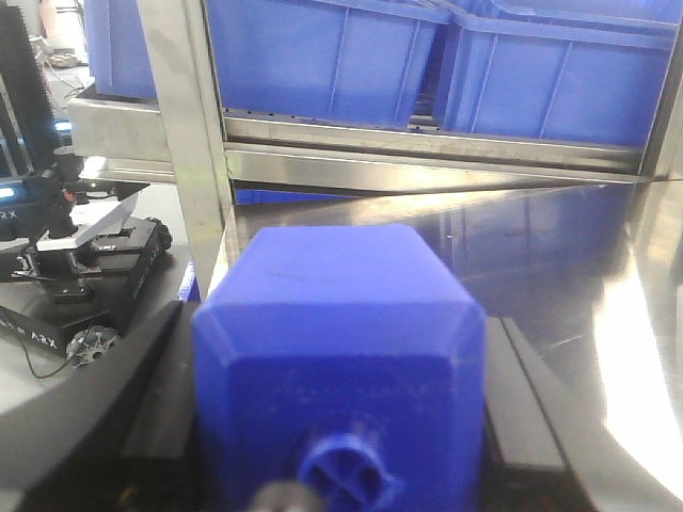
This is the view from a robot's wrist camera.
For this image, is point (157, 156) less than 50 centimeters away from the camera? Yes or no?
no

